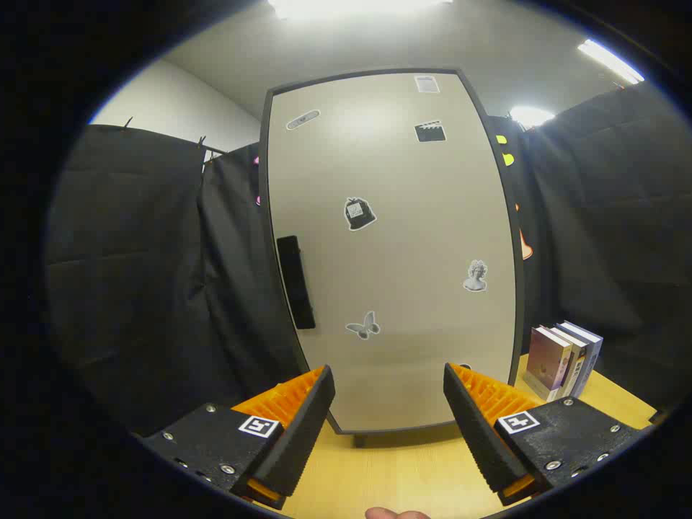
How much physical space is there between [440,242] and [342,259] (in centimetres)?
12.8

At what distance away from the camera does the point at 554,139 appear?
0.637 m

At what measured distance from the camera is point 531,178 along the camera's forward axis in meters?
0.828

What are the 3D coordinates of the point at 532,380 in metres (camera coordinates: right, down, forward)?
(0.476, 0.377, 0.399)

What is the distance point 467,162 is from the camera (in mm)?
262

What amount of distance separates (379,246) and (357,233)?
1.31 inches

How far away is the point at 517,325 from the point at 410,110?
1.304ft

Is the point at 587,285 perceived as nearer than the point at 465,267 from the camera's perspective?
No

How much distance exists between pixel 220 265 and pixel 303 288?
2.602 feet

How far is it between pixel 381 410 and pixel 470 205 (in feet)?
1.297

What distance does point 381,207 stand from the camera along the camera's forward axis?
0.288 m

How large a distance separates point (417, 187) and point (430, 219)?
0.051 m

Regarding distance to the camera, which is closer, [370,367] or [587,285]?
[370,367]

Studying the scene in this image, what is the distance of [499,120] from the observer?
886 mm

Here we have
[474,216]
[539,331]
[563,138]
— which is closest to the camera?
[474,216]

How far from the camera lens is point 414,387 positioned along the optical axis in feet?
1.001

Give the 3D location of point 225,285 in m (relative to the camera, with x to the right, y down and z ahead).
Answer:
(-0.525, 0.116, 0.919)

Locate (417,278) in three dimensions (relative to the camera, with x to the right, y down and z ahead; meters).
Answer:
(0.089, 0.028, 0.288)

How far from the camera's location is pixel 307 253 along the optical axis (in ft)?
1.015

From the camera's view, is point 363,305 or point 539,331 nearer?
point 363,305

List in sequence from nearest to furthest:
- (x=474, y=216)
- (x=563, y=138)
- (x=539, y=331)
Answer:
1. (x=474, y=216)
2. (x=539, y=331)
3. (x=563, y=138)

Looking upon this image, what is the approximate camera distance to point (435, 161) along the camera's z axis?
27.0cm

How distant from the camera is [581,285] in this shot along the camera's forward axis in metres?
0.627
